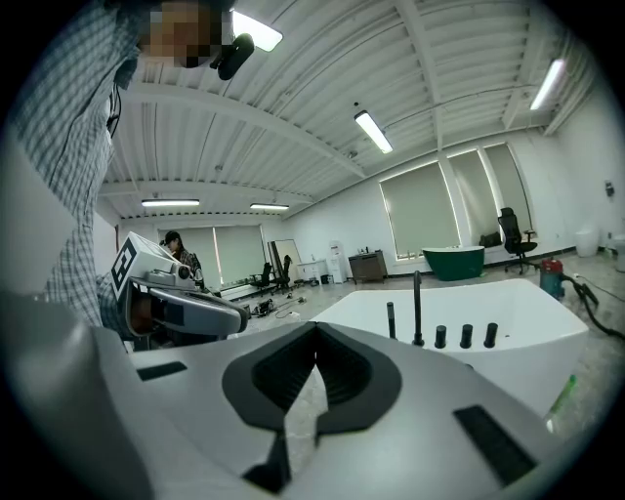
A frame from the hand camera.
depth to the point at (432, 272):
3.00 metres.
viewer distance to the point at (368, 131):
1.76 metres.
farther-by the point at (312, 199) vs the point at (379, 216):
1.04 metres.
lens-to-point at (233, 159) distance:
2.22 metres.
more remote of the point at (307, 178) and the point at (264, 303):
The point at (307, 178).
